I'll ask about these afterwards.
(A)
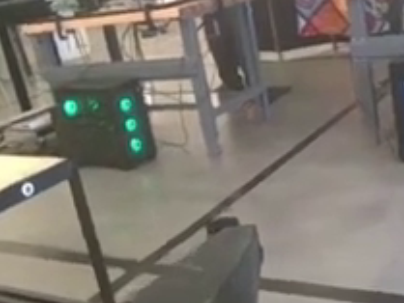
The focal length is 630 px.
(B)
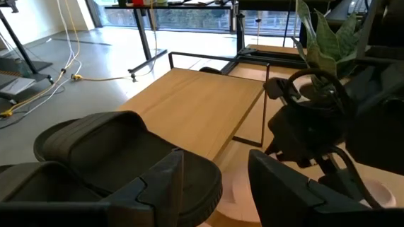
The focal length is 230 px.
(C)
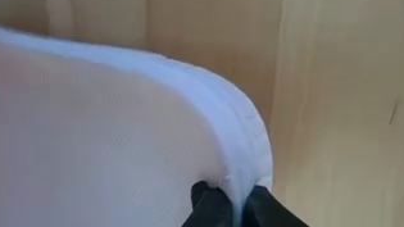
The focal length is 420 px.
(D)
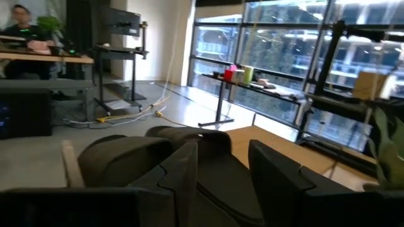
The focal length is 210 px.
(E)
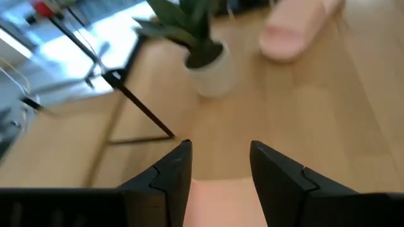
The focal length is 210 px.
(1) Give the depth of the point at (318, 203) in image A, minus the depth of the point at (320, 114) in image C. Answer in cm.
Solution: 255 cm.
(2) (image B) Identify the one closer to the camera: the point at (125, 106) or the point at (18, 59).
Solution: The point at (125, 106).
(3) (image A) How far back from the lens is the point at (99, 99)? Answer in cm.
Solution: Approximately 359 cm.
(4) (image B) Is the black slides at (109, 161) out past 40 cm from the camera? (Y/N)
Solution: N.
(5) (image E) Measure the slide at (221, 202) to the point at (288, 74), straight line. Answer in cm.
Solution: Approximately 25 cm.
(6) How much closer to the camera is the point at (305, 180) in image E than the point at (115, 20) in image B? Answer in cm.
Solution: 448 cm.
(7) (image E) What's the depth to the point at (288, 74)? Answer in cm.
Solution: Approximately 38 cm.
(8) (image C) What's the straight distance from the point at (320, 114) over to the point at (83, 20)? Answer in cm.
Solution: Approximately 9 cm.
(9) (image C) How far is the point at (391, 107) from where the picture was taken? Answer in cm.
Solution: Approximately 13 cm.
